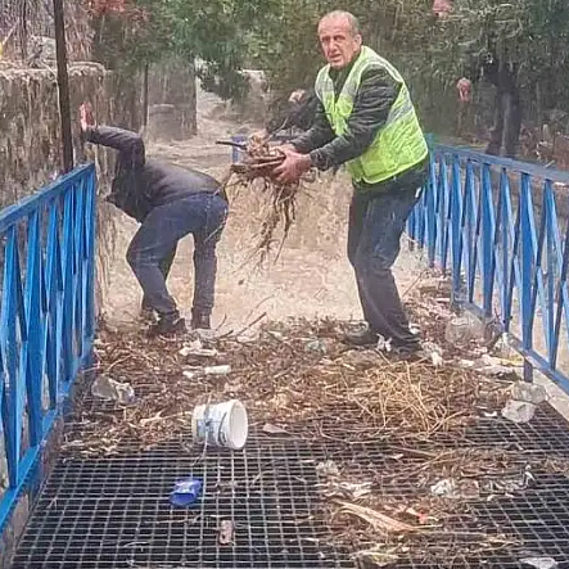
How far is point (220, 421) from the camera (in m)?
5.020
